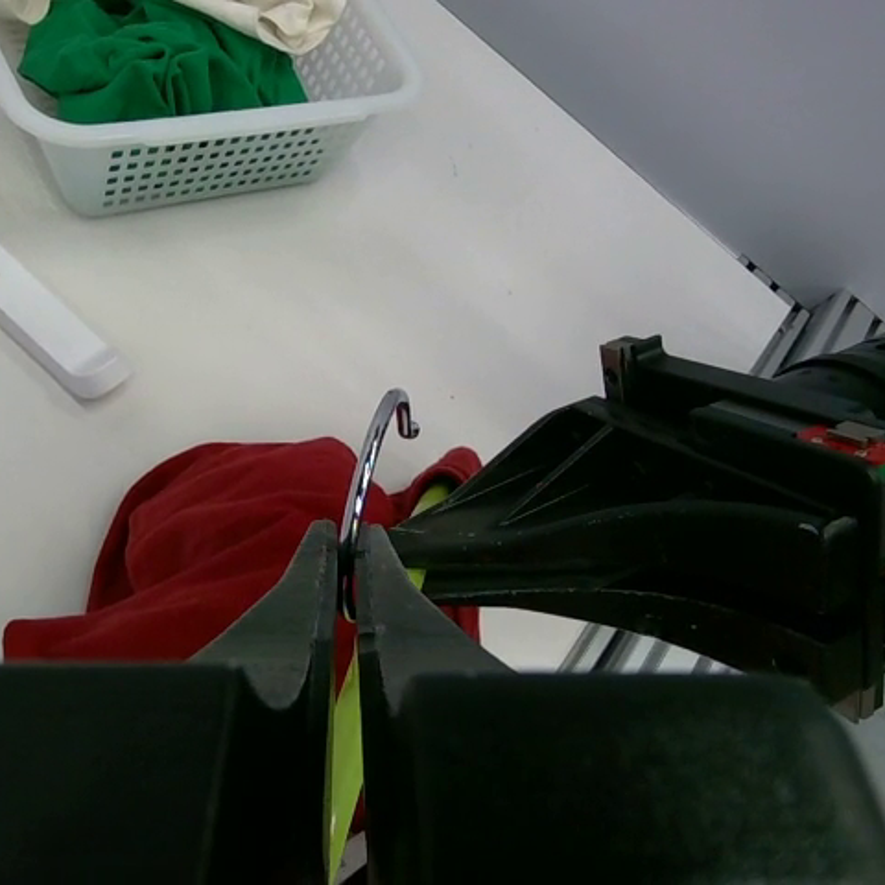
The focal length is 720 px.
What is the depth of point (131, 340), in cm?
44.0
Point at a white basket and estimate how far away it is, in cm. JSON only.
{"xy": [111, 166], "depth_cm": 41.1}
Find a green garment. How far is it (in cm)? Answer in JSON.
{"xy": [115, 59], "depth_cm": 40.6}
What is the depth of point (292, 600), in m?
0.099
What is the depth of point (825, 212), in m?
0.673
